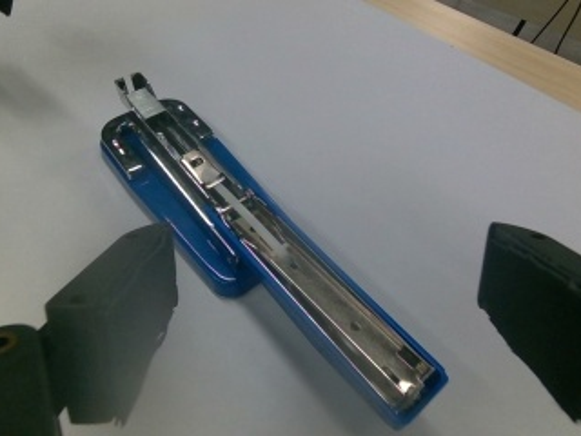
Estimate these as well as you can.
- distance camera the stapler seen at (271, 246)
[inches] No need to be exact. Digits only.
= 6
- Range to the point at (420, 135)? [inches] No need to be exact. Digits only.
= 10
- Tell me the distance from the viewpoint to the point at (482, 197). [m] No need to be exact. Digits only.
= 0.22
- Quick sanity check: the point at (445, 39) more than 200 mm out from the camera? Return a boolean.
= true
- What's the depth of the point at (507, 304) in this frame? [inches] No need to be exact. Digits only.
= 3
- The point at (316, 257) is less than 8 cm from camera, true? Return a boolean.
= false
